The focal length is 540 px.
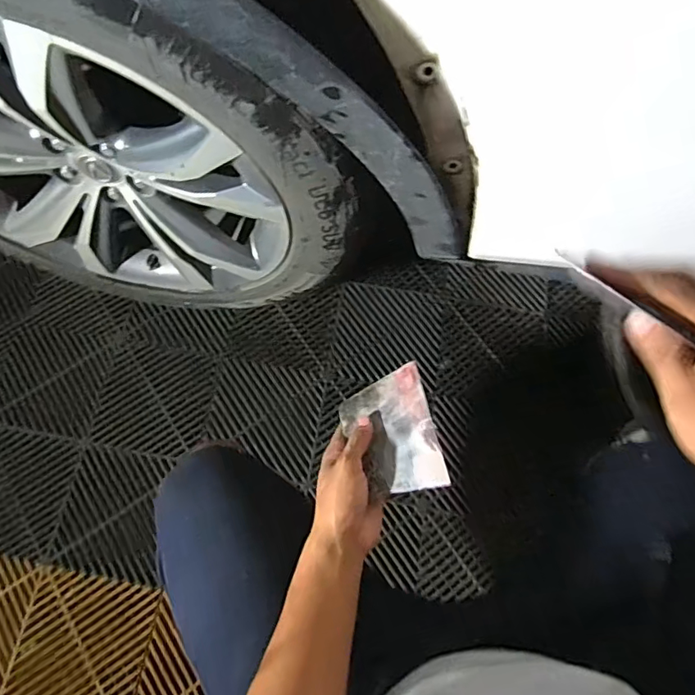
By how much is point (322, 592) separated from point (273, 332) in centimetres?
59.8

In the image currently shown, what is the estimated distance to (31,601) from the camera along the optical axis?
86.6 centimetres

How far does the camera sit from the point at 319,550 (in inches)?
20.52

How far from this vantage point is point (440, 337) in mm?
1050

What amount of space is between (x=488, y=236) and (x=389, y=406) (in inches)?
32.36

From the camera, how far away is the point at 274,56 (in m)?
0.34

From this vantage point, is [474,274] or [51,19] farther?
[474,274]

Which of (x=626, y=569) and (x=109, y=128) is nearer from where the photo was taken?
(x=109, y=128)

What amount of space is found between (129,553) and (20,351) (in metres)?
0.43

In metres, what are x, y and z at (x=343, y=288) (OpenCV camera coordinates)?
(-0.008, -0.119, 1.067)

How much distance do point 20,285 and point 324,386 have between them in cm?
63.2

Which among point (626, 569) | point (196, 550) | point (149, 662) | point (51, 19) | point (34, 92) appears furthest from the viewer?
point (626, 569)

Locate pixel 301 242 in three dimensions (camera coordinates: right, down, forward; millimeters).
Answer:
(-60, -138, 689)

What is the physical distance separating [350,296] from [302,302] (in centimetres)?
9.7

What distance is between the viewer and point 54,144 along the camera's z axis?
65.1 cm

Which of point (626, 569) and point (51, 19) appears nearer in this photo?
point (51, 19)

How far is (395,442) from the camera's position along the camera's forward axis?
0.58 metres

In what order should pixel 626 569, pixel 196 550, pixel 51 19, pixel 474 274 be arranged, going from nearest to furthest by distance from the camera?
pixel 51 19 < pixel 196 550 < pixel 626 569 < pixel 474 274

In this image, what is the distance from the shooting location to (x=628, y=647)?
926 mm

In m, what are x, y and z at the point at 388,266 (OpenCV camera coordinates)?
(0.082, -0.164, 1.076)

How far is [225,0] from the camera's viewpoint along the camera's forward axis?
295mm

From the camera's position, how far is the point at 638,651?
0.92 metres

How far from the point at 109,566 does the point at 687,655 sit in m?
0.91
